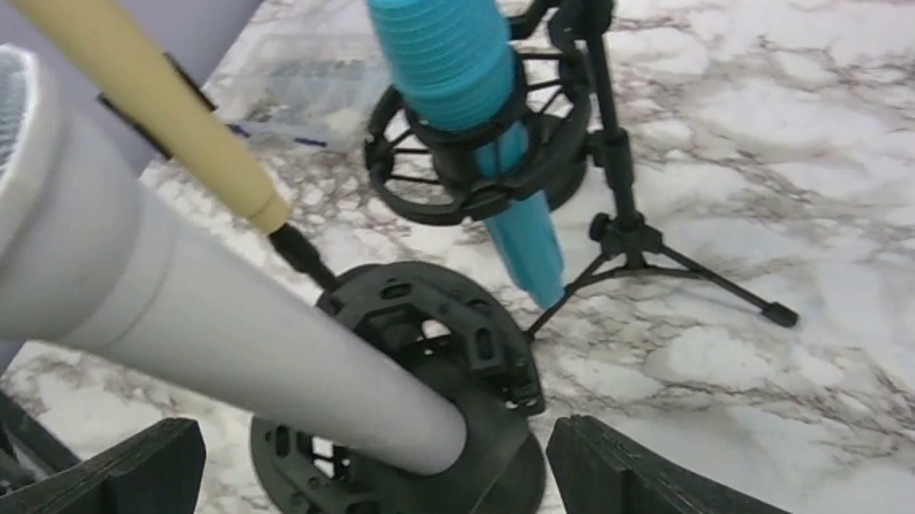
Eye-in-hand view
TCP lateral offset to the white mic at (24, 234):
left 2 in
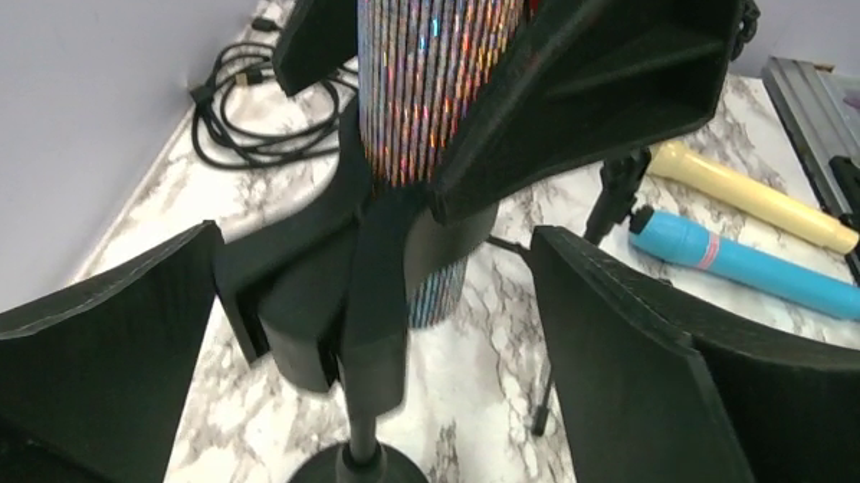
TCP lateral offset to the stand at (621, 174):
right 6 in
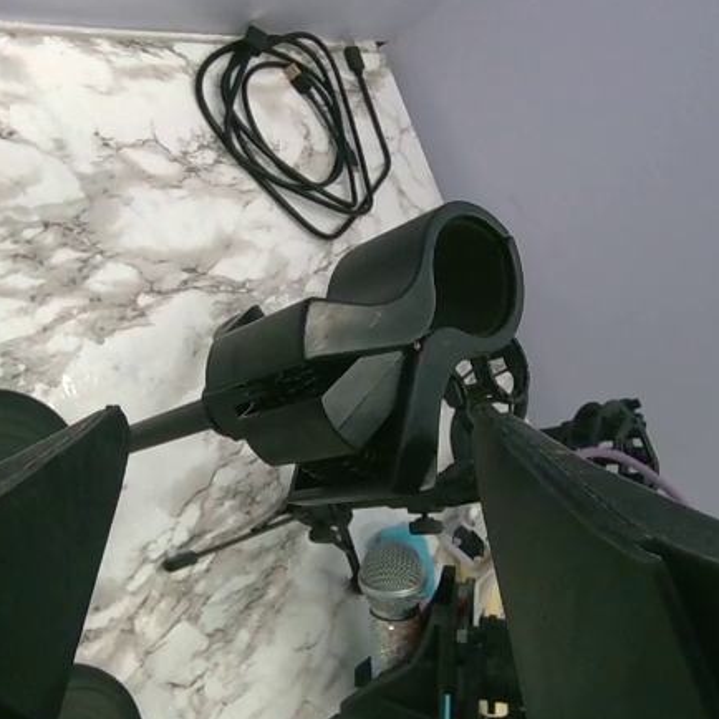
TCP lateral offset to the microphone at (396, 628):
right 2 in
